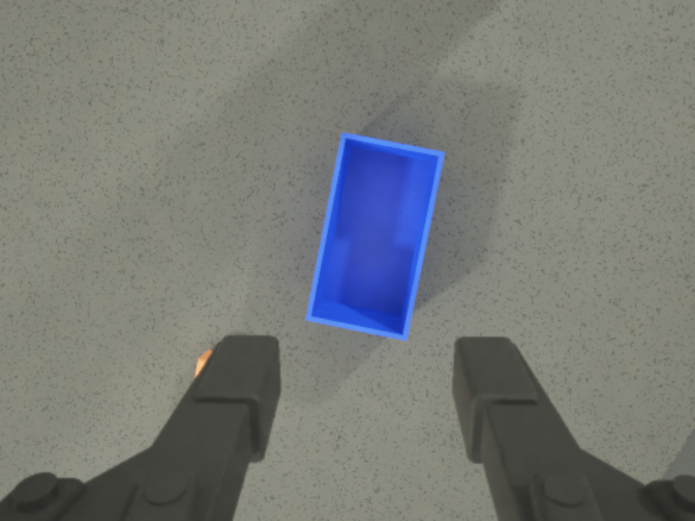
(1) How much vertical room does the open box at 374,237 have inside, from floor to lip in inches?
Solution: 2.3 inches.
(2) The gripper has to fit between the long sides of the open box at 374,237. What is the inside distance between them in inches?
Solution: 2.4 inches.
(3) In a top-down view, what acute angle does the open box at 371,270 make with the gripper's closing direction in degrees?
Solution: 79°.
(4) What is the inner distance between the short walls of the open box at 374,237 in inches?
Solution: 4.6 inches.
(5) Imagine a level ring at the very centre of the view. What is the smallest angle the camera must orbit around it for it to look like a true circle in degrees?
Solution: 8°.
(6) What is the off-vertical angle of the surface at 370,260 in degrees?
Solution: 90°.
